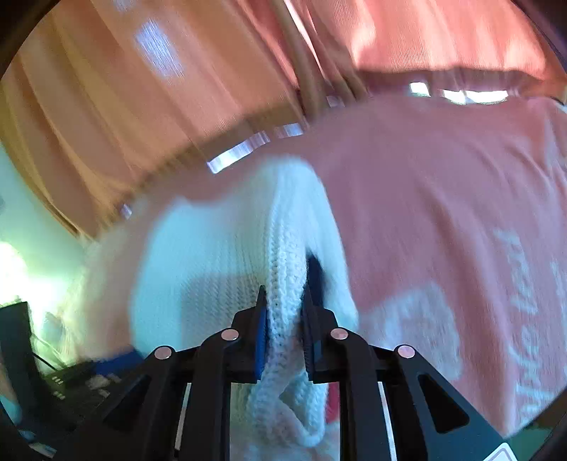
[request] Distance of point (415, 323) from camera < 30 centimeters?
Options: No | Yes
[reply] Yes
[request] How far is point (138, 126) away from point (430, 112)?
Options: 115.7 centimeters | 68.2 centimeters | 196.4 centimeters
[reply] 68.2 centimeters
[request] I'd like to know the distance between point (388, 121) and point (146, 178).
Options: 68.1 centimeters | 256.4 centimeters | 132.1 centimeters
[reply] 68.1 centimeters
